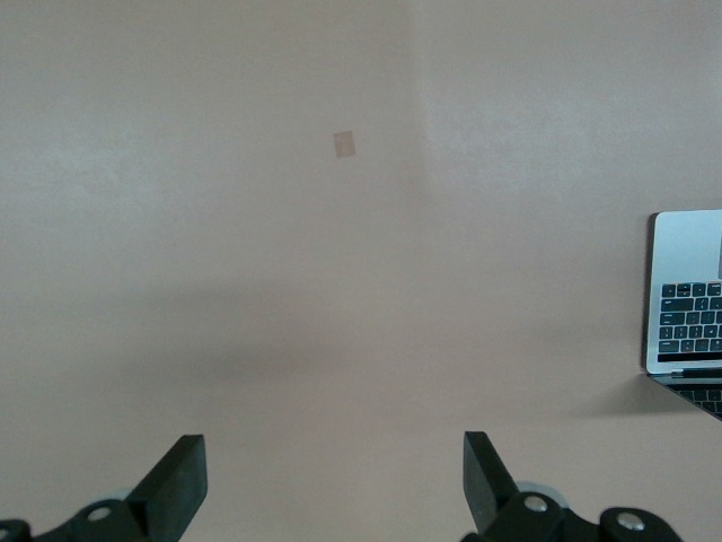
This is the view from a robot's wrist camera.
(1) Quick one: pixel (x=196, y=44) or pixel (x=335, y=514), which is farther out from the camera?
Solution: pixel (x=335, y=514)
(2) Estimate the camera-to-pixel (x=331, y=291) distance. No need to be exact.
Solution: 0.56 m
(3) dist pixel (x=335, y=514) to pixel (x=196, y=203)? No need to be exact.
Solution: 0.46 m
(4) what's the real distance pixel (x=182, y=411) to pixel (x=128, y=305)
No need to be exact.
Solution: 0.16 m
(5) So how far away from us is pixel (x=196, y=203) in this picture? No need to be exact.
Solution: 0.54 m
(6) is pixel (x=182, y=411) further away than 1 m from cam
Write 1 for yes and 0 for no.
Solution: 0
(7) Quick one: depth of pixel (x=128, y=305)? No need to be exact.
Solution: 0.57 m
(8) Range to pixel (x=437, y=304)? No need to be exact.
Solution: 0.56 m
